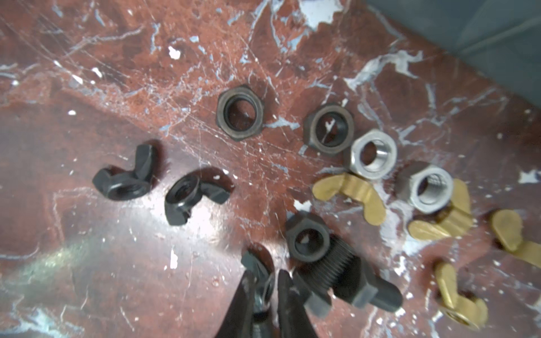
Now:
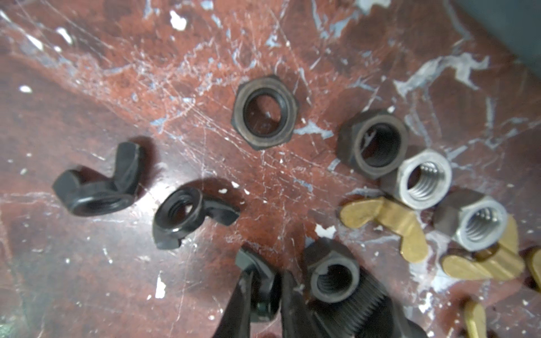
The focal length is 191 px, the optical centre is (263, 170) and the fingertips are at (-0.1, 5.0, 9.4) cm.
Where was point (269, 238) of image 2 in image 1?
[256, 214]
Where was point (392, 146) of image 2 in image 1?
[343, 130]
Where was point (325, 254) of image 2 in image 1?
[299, 221]
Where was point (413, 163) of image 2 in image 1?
[362, 142]
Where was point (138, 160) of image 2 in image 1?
[151, 156]
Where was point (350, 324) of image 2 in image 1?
[325, 279]
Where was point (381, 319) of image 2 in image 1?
[352, 275]
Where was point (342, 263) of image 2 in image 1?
[313, 227]
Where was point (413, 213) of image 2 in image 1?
[369, 183]
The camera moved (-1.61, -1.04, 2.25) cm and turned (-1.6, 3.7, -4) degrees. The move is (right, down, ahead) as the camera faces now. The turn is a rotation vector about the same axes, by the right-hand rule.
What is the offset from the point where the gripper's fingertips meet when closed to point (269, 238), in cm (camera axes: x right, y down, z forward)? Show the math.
In image 1: (256, 214)
Lens distortion: small
With the camera's turn undone = (256, 214) rotated by (1.6, -3.7, 4) degrees = (241, 208)
Disparity in y = 208 - 238 = -30 px
Pixels from centre = 208 - 170 = 38 px
Depth = (focal length * move down - pixels from centre * move ahead) / disparity = (191 * (-1.04) - 38 * 2.25) / (-30) = (-198.64 - 85.5) / (-30) = -284.14 / (-30) = 9.5 cm
Right of the camera ~ 0.3 cm
Down from the camera ~ 3.2 cm
Offset = (right, down, depth) - fingertips = (0.3, 3.2, 9.5) - (-0.1, 5.0, 9.4) = (0.4, -1.8, 0.1) cm
Would the fingertips close on that exact spot? maybe
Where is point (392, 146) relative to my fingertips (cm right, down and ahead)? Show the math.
In image 1: (343, 130)
Lens distortion: small
With the camera's turn undone = (343, 130) rotated by (1.6, -3.7, 4) degrees = (332, 131)
Disparity in x = 332 - 392 = -60 px
Pixels from centre = 332 - 263 = 69 px
Depth = (focal length * move right - pixels from centre * move ahead) / disparity = (191 * (-1.61) - 69 * 2.25) / (-60) = (-307.51 - 155.25) / (-60) = -462.76 / (-60) = 7.7 cm
Right of the camera = (x - centre x) * depth / focal length = (392 - 263) * 7.7 / 191 = 5.2 cm
Down from the camera = (y - centre y) * depth / focal length = (146 - 170) * 7.7 / 191 = -1.0 cm
Offset = (right, down, depth) - fingertips = (5.2, -1.0, 7.7) - (-0.1, 5.0, 9.4) = (5.3, -6.0, -1.7) cm
Would the fingertips close on that exact spot? no
